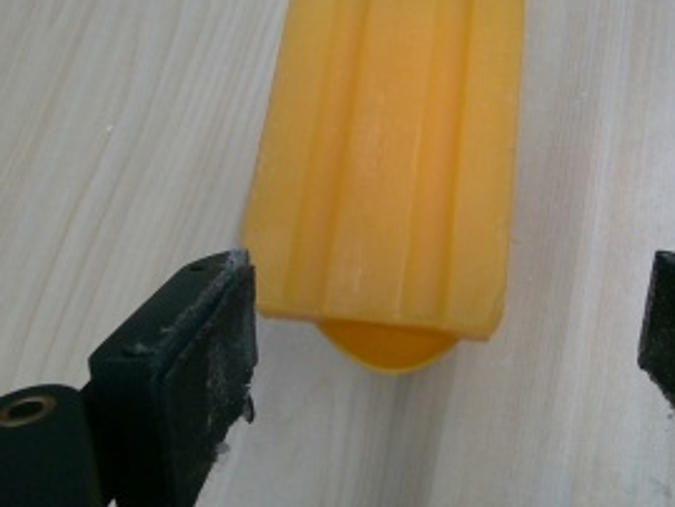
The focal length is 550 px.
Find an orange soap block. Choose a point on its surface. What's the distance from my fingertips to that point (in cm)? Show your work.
Where the fingertips would meet: pixel (448, 284), depth ≈ 11.4 cm
Orange soap block: pixel (380, 204), depth ≈ 14.2 cm
Forward = object depth - fingertip depth = 14.2 - 11.4 = 2.8 cm
Right of the fingertips ≈ -1.5 cm
Down from the fingertips ≈ -1.9 cm
Distance = sqrt(forward^2 + right^2 + down^2) = sqrt(2.8^2 + (-1.5)^2 + (-1.9)^2) = 3.7 cm
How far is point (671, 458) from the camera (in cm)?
19.8
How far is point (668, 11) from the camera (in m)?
0.247
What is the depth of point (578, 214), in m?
0.226
